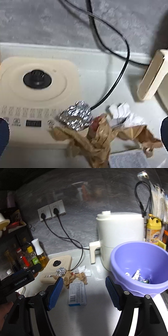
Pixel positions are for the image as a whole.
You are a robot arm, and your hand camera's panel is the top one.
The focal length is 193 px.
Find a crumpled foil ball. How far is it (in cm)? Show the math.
Position in the image: (75, 117)
Opposite edges: (68, 106), (85, 129)
Size in the image = sqrt((85 - 68)^2 + (129 - 106)^2) = 29 px
Physical size ≈ 4.0 cm
Depth = focal length * physical size / size in the image = 193 * 4.0 / 29 = 26.6 cm
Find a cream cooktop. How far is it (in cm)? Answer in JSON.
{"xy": [34, 96], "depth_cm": 33.3}
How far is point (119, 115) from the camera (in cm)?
35.0
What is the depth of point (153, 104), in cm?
40.6
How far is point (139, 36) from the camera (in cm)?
46.1
